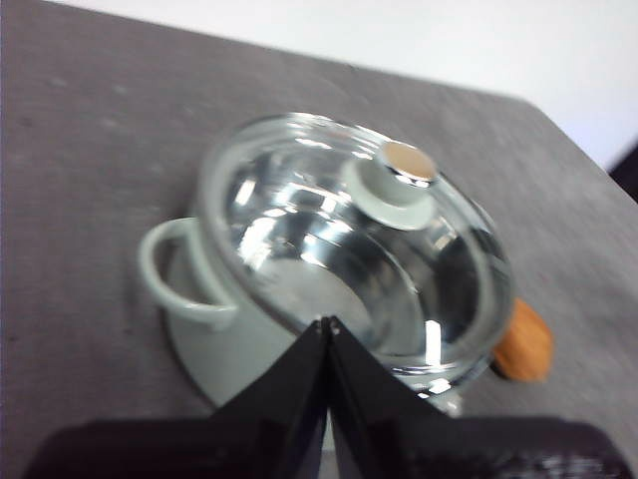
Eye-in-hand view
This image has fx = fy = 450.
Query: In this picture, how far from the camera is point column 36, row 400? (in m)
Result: 0.291 m
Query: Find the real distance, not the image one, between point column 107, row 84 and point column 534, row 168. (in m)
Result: 0.702 m
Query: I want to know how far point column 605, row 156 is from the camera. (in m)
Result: 1.401 m
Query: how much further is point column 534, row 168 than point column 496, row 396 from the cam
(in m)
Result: 0.387 m
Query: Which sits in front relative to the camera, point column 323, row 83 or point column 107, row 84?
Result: Point column 107, row 84
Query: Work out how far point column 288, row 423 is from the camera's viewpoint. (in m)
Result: 0.077 m
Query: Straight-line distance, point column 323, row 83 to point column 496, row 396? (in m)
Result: 0.536 m
